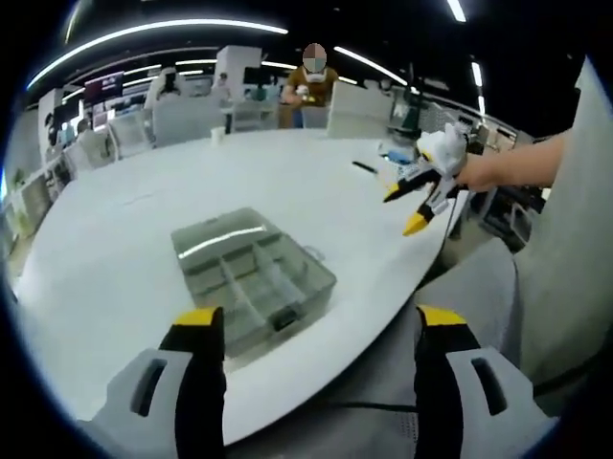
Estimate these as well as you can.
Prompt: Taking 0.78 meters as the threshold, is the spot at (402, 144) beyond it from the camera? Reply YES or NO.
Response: YES.

